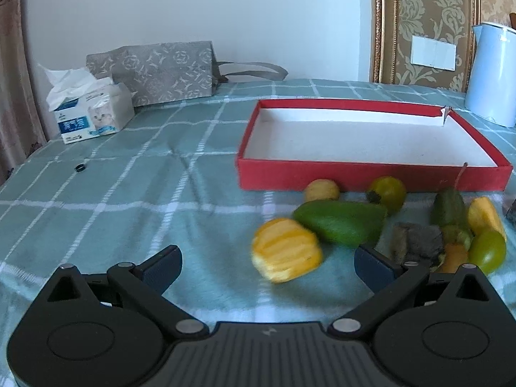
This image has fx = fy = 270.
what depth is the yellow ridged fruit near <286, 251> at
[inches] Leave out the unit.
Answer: 6.5
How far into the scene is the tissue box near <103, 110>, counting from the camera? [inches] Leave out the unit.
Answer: 14.8
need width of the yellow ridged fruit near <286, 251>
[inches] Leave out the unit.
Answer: 1.8
